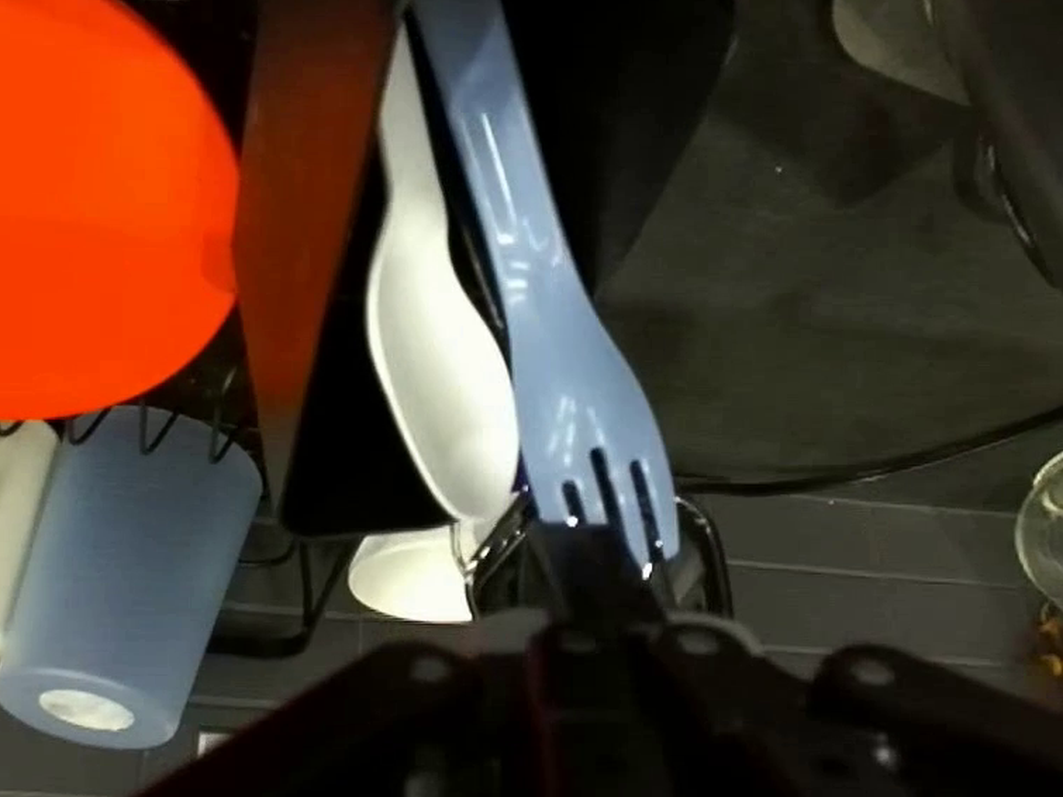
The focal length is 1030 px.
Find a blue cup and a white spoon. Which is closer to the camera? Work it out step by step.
Blue cup: pixel (145, 514), depth ≈ 40.2 cm
White spoon: pixel (439, 366), depth ≈ 19.8 cm
Comparison: 19.8 < 40.2
Closer: white spoon
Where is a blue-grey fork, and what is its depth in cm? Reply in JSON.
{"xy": [590, 437], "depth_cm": 19.1}
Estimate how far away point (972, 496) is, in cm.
58.3
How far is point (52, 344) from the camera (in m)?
0.33
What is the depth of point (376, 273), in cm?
18.9
